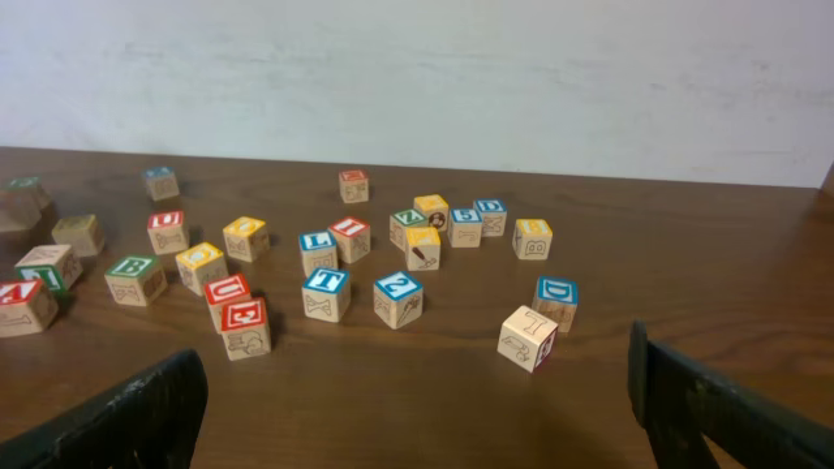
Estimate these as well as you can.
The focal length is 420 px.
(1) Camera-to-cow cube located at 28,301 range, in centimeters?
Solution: 31.0 cm, roughly.
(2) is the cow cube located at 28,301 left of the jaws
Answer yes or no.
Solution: yes
